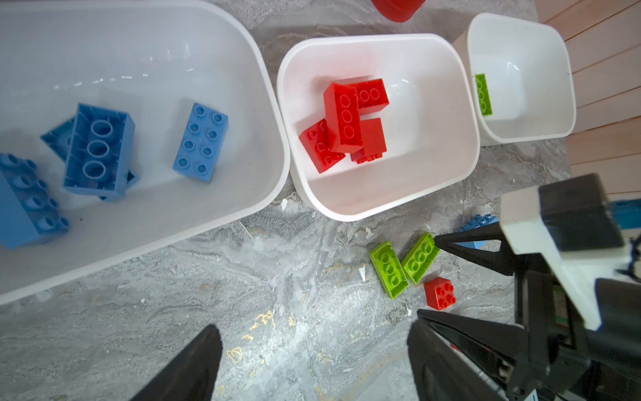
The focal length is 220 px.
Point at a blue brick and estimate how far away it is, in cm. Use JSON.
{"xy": [205, 130], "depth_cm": 21.1}
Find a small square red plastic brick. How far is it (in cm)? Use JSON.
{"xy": [341, 114], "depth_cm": 23.0}
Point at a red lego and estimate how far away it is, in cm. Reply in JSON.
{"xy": [312, 137], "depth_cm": 24.3}
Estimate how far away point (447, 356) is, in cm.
7.2
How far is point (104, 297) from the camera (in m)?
0.197
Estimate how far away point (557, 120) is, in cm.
36.9
